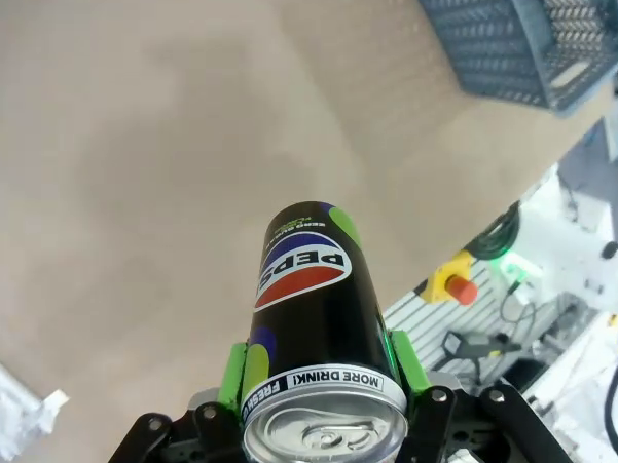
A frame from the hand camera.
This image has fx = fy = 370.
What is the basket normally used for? It is normally used for holding or carrying items.
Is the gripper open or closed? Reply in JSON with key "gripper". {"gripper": "closed"}
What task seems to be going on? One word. Grasping
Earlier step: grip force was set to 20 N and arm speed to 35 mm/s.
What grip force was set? The grip force was set to 20 N.
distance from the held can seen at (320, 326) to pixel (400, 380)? 1.2 inches
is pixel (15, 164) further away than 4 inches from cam Yes
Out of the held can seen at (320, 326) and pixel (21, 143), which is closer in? The held can seen at (320, 326)
